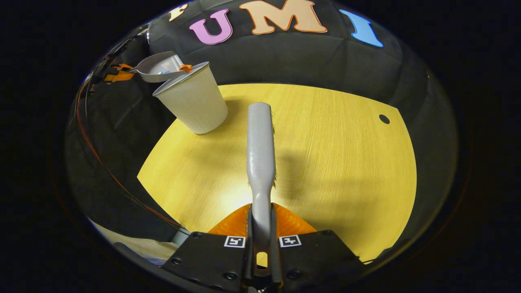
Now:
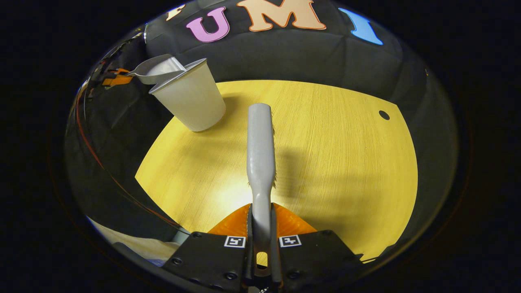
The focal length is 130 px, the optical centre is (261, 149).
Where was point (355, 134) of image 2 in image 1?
[355, 138]
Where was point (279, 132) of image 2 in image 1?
[279, 136]
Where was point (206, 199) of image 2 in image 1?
[207, 199]
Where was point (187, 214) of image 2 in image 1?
[188, 214]
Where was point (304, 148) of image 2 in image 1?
[304, 152]
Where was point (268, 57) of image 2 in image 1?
[269, 60]
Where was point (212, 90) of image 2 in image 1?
[214, 93]
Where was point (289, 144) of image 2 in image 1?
[289, 147]
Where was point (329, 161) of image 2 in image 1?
[328, 164]
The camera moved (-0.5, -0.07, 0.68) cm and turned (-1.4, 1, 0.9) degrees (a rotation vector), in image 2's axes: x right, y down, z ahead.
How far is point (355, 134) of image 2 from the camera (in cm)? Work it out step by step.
Match in image 1: (355, 138)
Lens distortion: too large to triangulate
Depth by eye ≈ 24.3 cm
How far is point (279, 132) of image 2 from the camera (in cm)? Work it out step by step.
Match in image 1: (279, 136)
Lens distortion: small
Corrected for the turn = (279, 136) rotated by (1.4, -1, -0.9) degrees = (277, 133)
Parallax in x = 277 - 279 = -2 px, too small to triangulate
Depth by eye ≈ 28.4 cm
